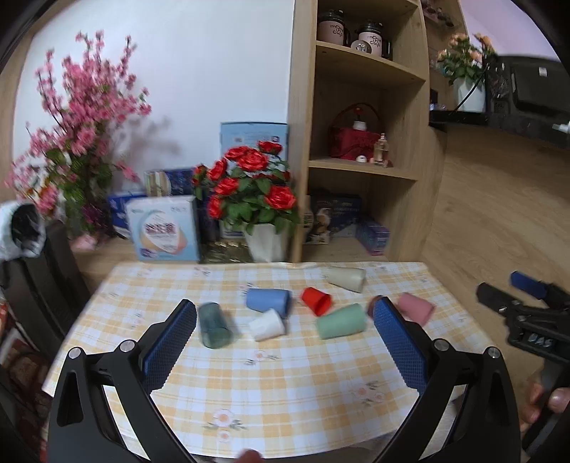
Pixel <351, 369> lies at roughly 39 centimeters from the camera.
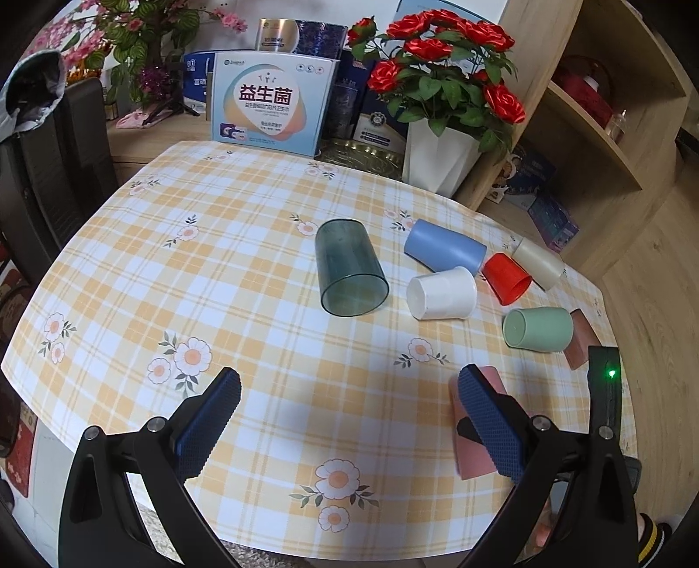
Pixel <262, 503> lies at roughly 16 centimeters from the camera.
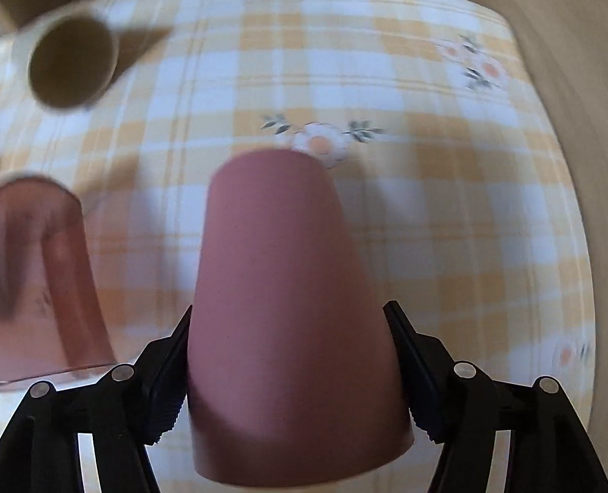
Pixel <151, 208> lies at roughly 16 centimeters from the camera.
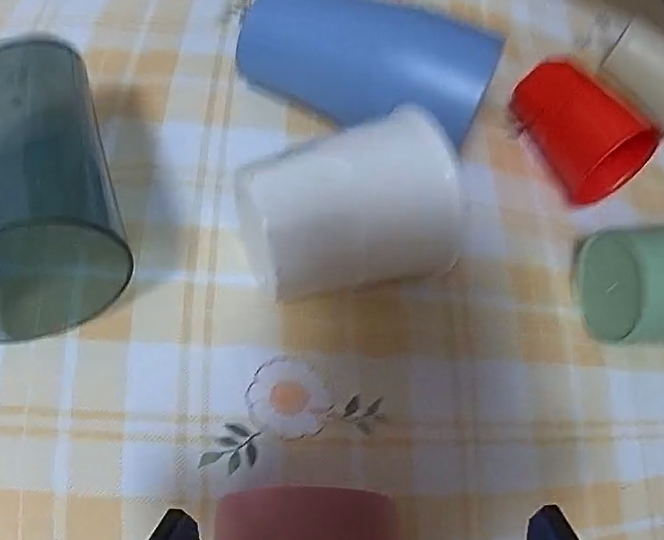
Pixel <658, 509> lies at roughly 21 centimeters from the camera.
